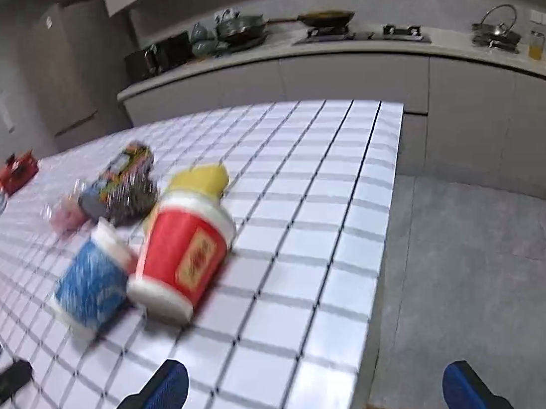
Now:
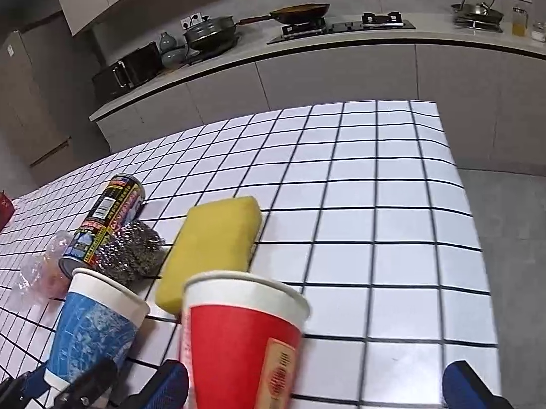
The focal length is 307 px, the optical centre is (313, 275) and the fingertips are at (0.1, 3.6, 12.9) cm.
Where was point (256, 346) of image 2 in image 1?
[188, 233]
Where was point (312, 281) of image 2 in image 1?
[251, 220]
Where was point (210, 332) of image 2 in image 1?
[164, 223]
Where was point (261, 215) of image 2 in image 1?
[228, 175]
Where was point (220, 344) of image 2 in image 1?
[168, 229]
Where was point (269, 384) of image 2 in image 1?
[191, 257]
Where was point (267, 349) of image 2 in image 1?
[194, 234]
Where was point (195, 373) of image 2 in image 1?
[149, 248]
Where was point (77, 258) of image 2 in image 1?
[93, 196]
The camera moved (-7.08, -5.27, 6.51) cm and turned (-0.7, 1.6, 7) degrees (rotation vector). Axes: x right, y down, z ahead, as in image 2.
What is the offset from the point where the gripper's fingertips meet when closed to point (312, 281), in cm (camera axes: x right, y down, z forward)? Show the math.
In image 1: (251, 220)
Lens distortion: small
Without the rotation = (251, 220) rotated by (0.7, -1.6, -7) degrees = (235, 224)
Shift in x = 235 - 312 = -77 px
Pixels from centre = 235 - 313 = -78 px
Depth = (focal length * move right - pixels from centre * move ahead) / shift = (307 * (-7.08) - (-78) * 6.51) / (-77) = (-2173.56 - (-507.78)) / (-77) = -1665.78 / (-77) = 21.6 cm
Right of the camera = (x - centre x) * depth / focal length = (312 - 313) * 21.6 / 307 = -0.1 cm
Down from the camera = (y - centre y) * depth / focal length = (281 - 275) * 21.6 / 307 = 0.4 cm
Offset = (right, down, depth) - fingertips = (-0.1, 0.4, 21.6) - (0.1, 3.6, 12.9) = (-0.2, -3.2, 8.7) cm
Between the fingers? no
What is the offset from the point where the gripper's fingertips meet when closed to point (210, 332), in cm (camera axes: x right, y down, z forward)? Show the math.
In image 1: (164, 223)
Lens distortion: too large to triangulate
Depth by eye: about 12.9 cm
Right of the camera: about -4.6 cm
Down from the camera: about 2.5 cm
Offset = (right, down, depth) - fingertips = (-4.6, 2.5, 12.9) - (0.1, 3.6, 12.9) = (-4.7, -1.1, 0.0) cm
Between the fingers? maybe
